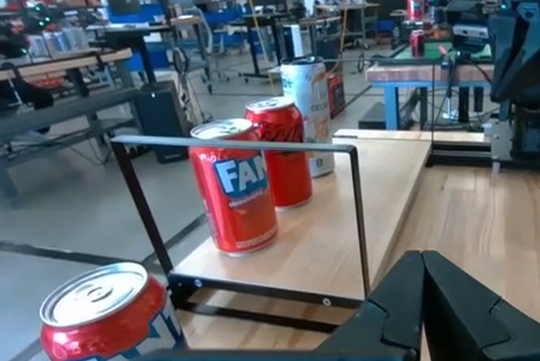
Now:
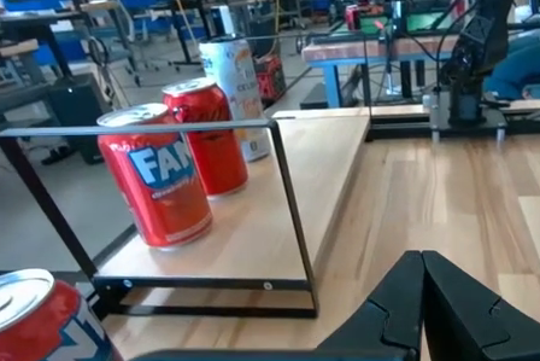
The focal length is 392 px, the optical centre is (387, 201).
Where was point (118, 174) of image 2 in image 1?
[202, 182]
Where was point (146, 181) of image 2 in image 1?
[226, 190]
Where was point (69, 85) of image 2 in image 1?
[153, 90]
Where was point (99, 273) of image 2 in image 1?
[174, 270]
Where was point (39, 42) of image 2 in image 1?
[132, 51]
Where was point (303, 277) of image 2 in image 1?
[361, 297]
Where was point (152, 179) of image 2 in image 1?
[231, 189]
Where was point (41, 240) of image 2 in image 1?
[113, 229]
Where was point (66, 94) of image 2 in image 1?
[150, 99]
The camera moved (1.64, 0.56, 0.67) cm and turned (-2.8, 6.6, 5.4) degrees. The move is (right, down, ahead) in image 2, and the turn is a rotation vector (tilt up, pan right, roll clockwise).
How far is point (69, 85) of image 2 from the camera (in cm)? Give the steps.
Match in image 1: (153, 90)
Lens distortion: small
Corrected for the turn = (153, 90) rotated by (2.8, -6.6, -5.4) degrees = (71, 86)
Shift in x = 71 - 69 = 2 px, too small to triangulate
Depth ≈ 297.6 cm
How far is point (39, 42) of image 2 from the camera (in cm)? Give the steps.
Match in image 1: (132, 51)
Lens distortion: small
Corrected for the turn = (132, 51) rotated by (2.8, -6.6, -5.4) degrees = (40, 44)
Shift in y = 44 - 42 = 2 px, too small to triangulate
Depth ≈ 326.8 cm
